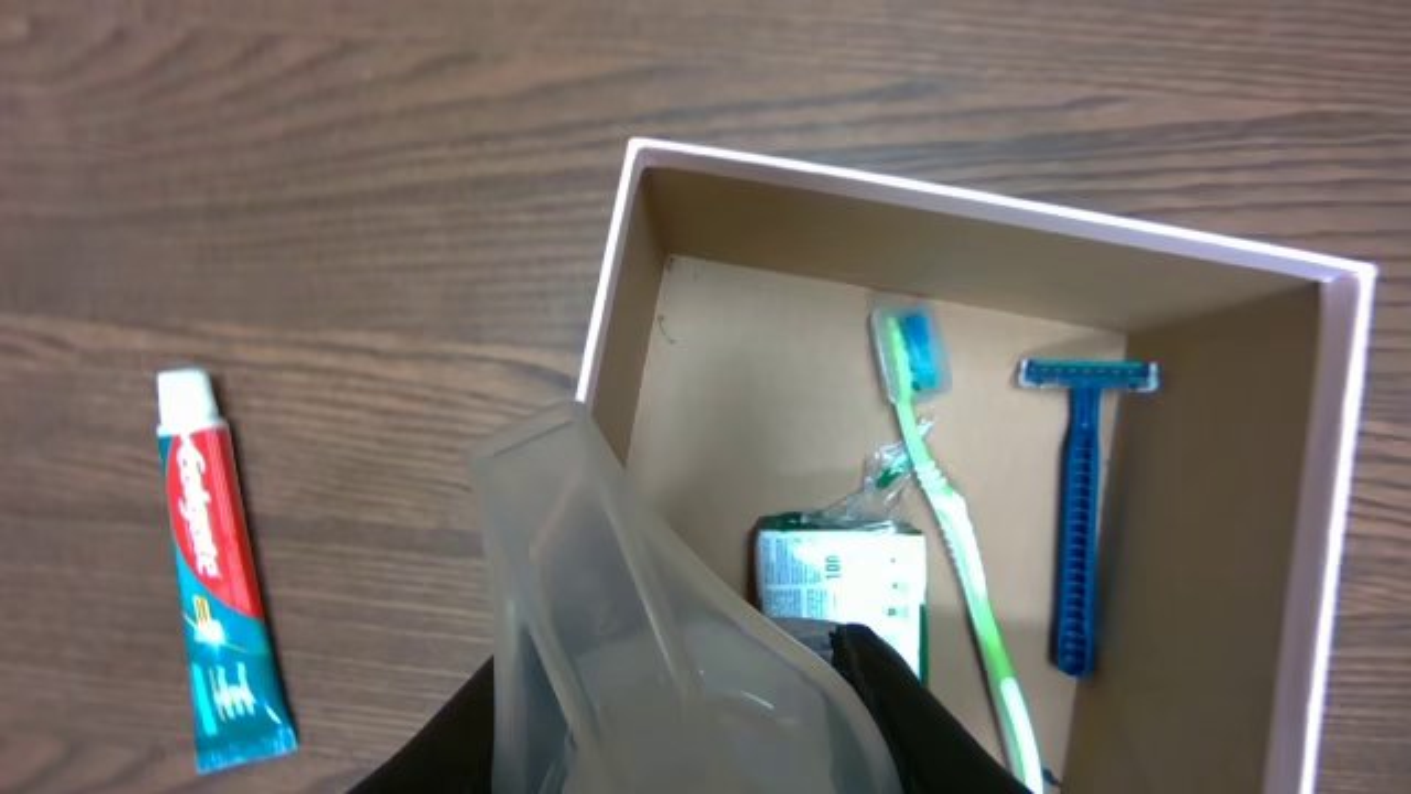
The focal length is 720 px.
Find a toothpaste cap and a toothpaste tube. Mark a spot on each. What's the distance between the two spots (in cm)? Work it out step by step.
Toothpaste cap: at (188, 411), depth ≈ 26.2 cm
Toothpaste tube: at (237, 693), depth ≈ 26.0 cm
Gap in the image plane ≈ 10.5 cm
Depth gap = 26.2 − 26.0 = 0.2 cm
Total distance = √(gap in the image plane² + depth gap²) = √(10.5² + 0.2²) = 10.5 cm
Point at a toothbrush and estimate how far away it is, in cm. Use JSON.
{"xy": [905, 334], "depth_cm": 26.8}
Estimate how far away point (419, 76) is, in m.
0.289
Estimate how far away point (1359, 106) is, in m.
0.280
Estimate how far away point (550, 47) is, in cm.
28.9
